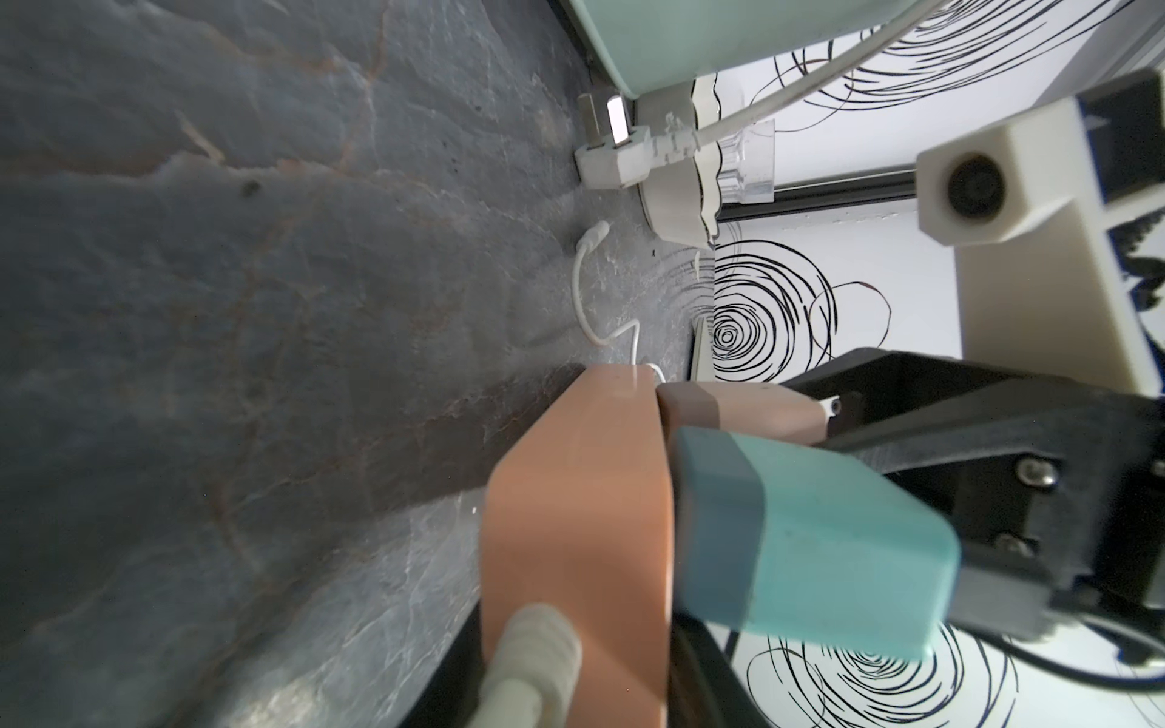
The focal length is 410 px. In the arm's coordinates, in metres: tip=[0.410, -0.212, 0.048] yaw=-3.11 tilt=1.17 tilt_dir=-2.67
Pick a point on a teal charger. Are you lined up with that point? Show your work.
Teal charger: pixel (815, 554)
Spot straight below the gripper: (425, 554)
Error right in the picture ≈ -0.006 m (measured parallel to the ground, though from here the point appears right of the landing spot)
Error up in the picture ≈ 0.023 m
Picture right, in the arm's axes = (cos(yaw), sin(yaw)) = (cos(-3.11), sin(-3.11)) = (-1.000, -0.032)
Picture up, in the arm's axes = (-sin(yaw), cos(yaw)) = (0.032, -1.000)
Move = error right · picture right + error up · picture up = -0.006 · (-1.000, -0.032) + 0.023 · (0.032, -1.000) = (0.007, -0.023) m
Target = tip + move = (0.410, -0.212) + (0.007, -0.023) = (0.417, -0.235) m
Length of the move = √(0.007² + (-0.023)²) = 0.024 m
Lined up (within 0.02 m)? 0.024 ≥ 0.02, so no
